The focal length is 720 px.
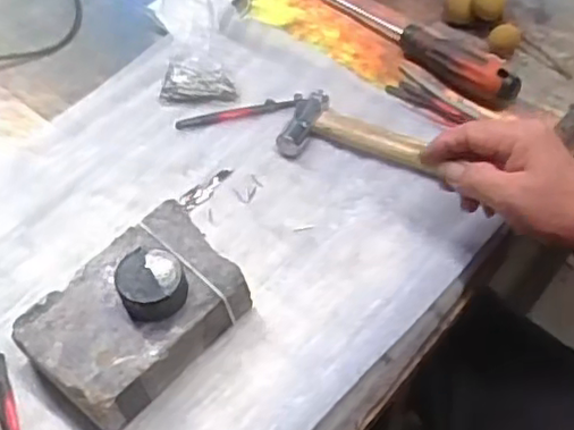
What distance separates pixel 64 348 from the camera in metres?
0.41

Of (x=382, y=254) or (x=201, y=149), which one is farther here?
(x=201, y=149)

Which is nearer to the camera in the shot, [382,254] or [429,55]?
[382,254]

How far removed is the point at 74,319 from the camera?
0.42 m

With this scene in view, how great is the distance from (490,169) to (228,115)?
0.23 meters

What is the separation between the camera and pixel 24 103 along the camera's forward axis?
0.59 metres

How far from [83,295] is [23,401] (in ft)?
0.23

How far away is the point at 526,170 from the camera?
0.40 m

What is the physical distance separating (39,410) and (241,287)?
13.7cm

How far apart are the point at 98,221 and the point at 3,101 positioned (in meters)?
0.16

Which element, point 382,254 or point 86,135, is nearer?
point 382,254

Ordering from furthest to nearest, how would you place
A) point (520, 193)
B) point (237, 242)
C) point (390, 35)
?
point (390, 35) > point (237, 242) > point (520, 193)

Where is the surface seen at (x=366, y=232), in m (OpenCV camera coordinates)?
(0.056, 0.012, 0.496)

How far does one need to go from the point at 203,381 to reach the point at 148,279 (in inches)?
2.81

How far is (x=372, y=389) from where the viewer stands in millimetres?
427

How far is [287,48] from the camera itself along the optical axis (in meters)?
0.61

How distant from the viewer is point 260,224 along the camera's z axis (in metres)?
0.51

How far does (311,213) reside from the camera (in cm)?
50.9

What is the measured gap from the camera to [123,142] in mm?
556

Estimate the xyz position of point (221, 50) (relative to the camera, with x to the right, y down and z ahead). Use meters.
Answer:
(-0.052, -0.132, 0.598)

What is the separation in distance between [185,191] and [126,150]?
0.06 metres

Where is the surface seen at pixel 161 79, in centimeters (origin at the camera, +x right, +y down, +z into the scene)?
(-9.9, -10.7, 59.5)

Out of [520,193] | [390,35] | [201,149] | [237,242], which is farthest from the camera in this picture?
[390,35]
